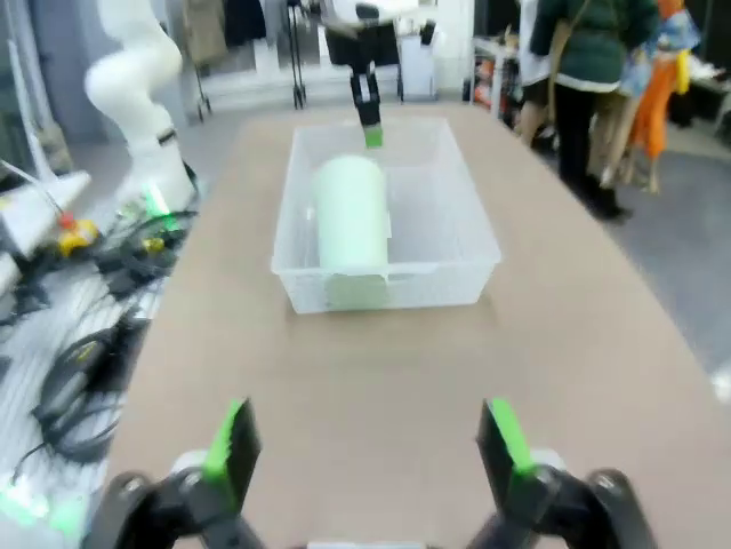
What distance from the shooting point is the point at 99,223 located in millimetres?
875

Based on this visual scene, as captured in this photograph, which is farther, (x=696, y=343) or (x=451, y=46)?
(x=451, y=46)

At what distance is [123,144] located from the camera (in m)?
3.450

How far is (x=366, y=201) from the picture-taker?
0.432 meters

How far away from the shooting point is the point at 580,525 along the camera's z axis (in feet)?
0.269

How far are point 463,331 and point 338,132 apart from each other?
0.327 metres

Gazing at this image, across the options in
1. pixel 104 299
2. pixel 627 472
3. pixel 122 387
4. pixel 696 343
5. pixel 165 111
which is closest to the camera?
pixel 627 472

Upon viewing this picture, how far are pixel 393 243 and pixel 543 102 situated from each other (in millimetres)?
2014

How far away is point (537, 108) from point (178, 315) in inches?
90.17

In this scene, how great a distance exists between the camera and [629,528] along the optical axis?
0.066m

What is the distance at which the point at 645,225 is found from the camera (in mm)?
2054

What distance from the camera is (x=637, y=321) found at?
396mm

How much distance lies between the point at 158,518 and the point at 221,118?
4114 millimetres

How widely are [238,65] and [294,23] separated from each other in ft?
2.231

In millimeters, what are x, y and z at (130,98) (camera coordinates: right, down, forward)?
(-450, -364, 649)

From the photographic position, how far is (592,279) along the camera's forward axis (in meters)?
0.452

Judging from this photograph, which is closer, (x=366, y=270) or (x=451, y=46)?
(x=366, y=270)

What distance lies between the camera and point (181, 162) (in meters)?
0.844

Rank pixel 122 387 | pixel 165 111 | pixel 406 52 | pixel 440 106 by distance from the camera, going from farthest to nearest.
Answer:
pixel 406 52, pixel 440 106, pixel 165 111, pixel 122 387

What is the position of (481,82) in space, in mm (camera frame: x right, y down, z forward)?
(914, -1629, 2923)

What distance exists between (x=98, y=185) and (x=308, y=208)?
3.123 m

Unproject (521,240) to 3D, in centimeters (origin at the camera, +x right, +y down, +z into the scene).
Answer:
(20.2, -6.3, 51.2)

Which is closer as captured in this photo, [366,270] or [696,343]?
[366,270]
